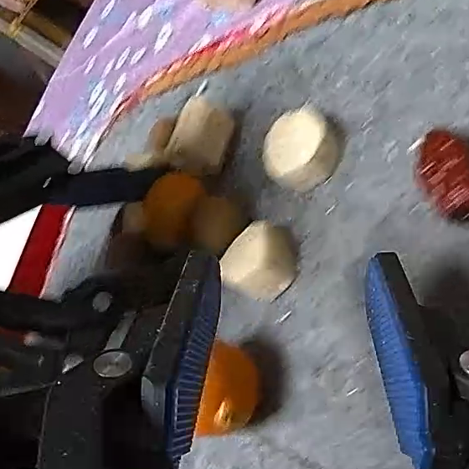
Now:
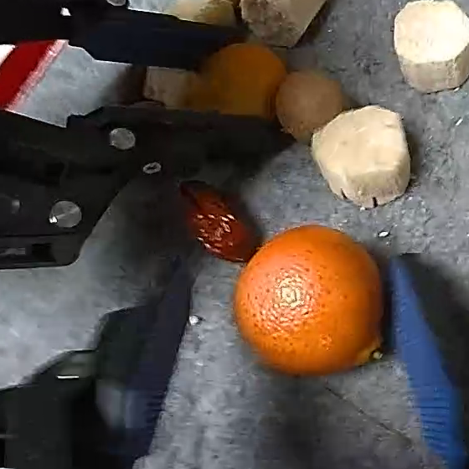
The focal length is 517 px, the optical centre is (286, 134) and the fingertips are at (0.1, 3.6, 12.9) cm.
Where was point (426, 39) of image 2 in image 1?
[288, 151]
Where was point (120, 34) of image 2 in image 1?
[82, 193]
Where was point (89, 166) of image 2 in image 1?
[84, 324]
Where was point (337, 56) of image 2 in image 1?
[247, 175]
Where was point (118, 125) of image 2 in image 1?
[100, 289]
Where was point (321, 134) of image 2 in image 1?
[226, 253]
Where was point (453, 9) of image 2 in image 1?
[306, 115]
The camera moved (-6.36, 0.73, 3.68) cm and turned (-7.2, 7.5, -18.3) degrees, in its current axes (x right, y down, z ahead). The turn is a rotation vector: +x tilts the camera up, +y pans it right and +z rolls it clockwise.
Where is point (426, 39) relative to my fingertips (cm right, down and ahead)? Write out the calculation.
Same point in image 1: (288, 151)
Lens distortion: small
Corrected for the turn = (288, 151) rotated by (7.2, -7.5, 18.3) degrees = (226, 76)
Shift in x = 226 − 426 = -200 px
Pixels from centre = 226 − 286 = -60 px
Depth = (focal length × move right − pixels from centre × move ahead) ÷ shift = (517 × (-6.36) − (-60) × 3.68) ÷ (-200) = (-3288.12 − (-220.8)) ÷ (-200) = -3067.32 ÷ (-200) = 15.3 cm
Right of the camera ≈ 4.3 cm
Down from the camera ≈ -2.9 cm
Offset = (right, down, depth) − fingertips = (4.3, -2.9, 15.3) − (0.1, 3.6, 12.9) = (4.2, -6.5, 2.4) cm
Between the fingers? no
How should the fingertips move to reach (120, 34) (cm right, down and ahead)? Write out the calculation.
Same point in image 1: (82, 193)
Lens distortion: too large to triangulate
Depth ≈ 15.7 cm
Right of the camera ≈ -5.3 cm
Down from the camera ≈ -3.2 cm
Offset = (right, down, depth) − fingertips = (-5.3, -3.2, 15.7) − (0.1, 3.6, 12.9) = (-5.4, -6.8, 2.8) cm
Between the fingers? no
